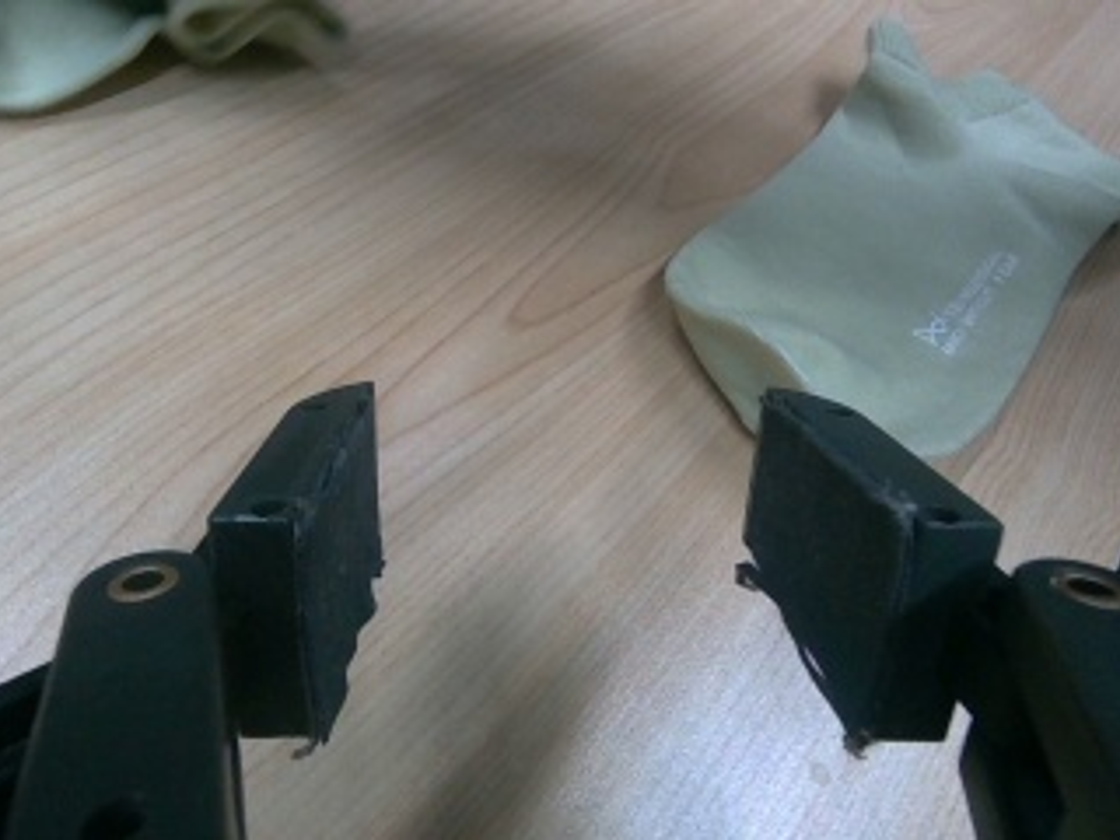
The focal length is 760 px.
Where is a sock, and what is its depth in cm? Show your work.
Position in the image: (866, 292)
Opposite edges: (777, 174), (1025, 363)
Size in the image = √((1025 - 777)² + (363 - 174)²) = 312 px
Physical size ≈ 7.8 cm
Distance from the camera = focal length × physical size / size in the image = 760 × 7.8 / 312 = 19.0 cm
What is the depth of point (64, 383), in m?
0.138
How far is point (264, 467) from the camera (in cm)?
7.9
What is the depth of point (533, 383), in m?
0.156
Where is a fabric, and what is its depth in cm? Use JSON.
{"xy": [26, 50], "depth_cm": 16.9}
